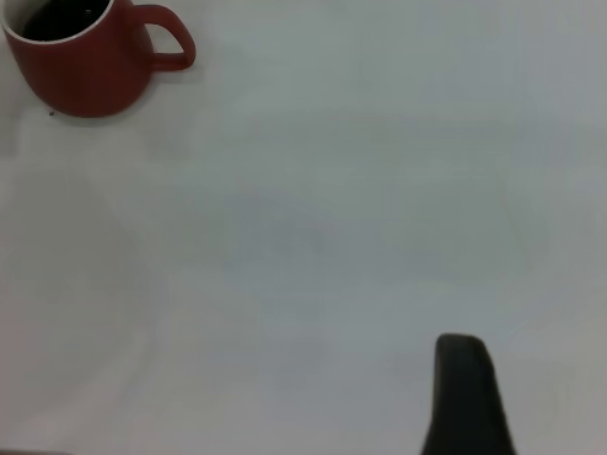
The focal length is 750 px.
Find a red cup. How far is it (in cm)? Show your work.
Position in the image: (91, 73)
Opposite edges: (24, 74), (132, 4)
Apparent size = √((132 - 24)² + (74 - 4)²) = 129 px
Real size ≈ 9.2 cm
Depth = focal length × real size / apparent size = 750 × 9.2 / 129 = 53.5 cm
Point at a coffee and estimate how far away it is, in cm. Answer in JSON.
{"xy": [66, 15], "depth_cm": 55.4}
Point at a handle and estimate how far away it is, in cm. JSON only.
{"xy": [149, 14], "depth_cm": 53.0}
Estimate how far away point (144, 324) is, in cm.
48.5
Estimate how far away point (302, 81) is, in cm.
57.8
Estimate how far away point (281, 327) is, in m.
0.483
